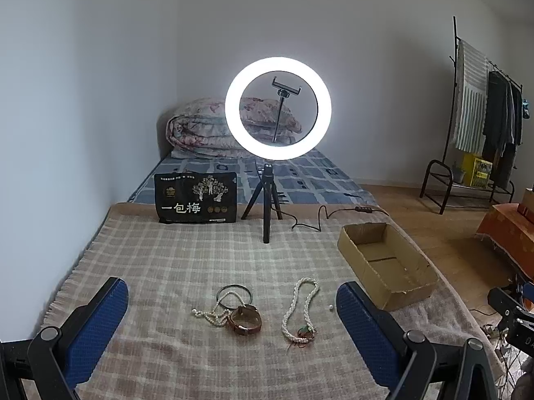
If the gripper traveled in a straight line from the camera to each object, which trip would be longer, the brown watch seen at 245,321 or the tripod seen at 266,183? the tripod
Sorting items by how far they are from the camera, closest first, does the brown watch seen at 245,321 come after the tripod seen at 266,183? no
